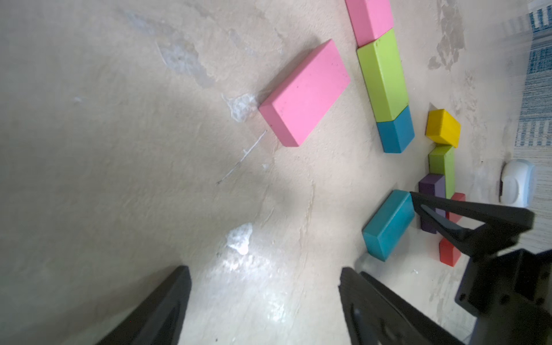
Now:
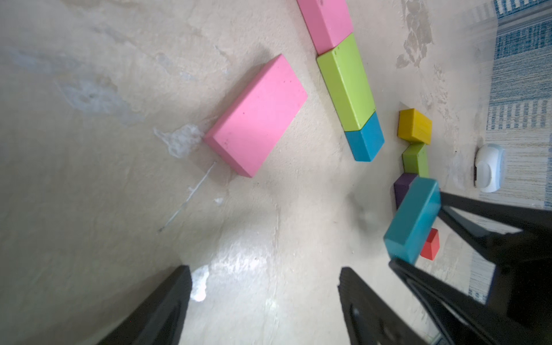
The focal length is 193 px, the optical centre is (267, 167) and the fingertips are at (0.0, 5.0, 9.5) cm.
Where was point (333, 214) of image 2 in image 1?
[360, 200]
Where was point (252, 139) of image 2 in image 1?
[302, 111]
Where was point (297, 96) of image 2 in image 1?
[341, 80]
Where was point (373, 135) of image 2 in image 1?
[405, 128]
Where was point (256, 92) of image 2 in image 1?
[309, 70]
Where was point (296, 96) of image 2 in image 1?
[341, 79]
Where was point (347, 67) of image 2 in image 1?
[385, 60]
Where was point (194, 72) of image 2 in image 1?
[256, 48]
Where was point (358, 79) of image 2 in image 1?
[394, 72]
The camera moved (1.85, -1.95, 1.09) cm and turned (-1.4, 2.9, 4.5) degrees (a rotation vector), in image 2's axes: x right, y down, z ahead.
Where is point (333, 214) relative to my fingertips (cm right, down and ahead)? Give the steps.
Match in image 1: (360, 200)
Lens distortion: small
Corrected for the turn = (360, 200) rotated by (1.4, -2.9, -4.5) degrees = (350, 188)
Parallax in y = 188 - 214 = -26 px
Pixels from centre = 188 - 167 = 21 px
Depth = (focal length * move down - pixels from centre * move ahead) / parallax = (193 * (-1.95) - 21 * 1.09) / (-26) = (-376.35 - 22.89) / (-26) = -399.24 / (-26) = 15.4 cm
Right of the camera ≈ 5.2 cm
Down from the camera ≈ 3.5 cm
Offset = (right, down, depth) - fingertips = (5.2, 3.5, 15.4) - (0.0, 5.0, 9.5) = (5.2, -1.5, 5.9) cm
If I closed now, would that point be between the fingertips? no
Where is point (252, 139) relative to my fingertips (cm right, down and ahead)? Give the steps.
Match in image 1: (302, 111)
Lens distortion: small
Corrected for the turn = (302, 111) rotated by (1.4, -2.9, -4.5) degrees = (288, 104)
Parallax in x = 288 - 252 = 36 px
Pixels from centre = 288 - 267 = 21 px
Depth = (focal length * move right - pixels from centre * move ahead) / parallax = (193 * 1.85 - 21 * 1.09) / 36 = (357.05 - 22.89) / 36 = 334.16 / 36 = 9.3 cm
Right of the camera = (x - centre x) * depth / focal length = (252 - 267) * 9.3 / 193 = -0.7 cm
Down from the camera = (y - centre y) * depth / focal length = (139 - 167) * 9.3 / 193 = -1.3 cm
Offset = (right, down, depth) - fingertips = (-0.7, -1.3, 9.3) - (0.0, 5.0, 9.5) = (-0.7, -6.3, -0.2) cm
If I closed now, would that point be between the fingertips? no
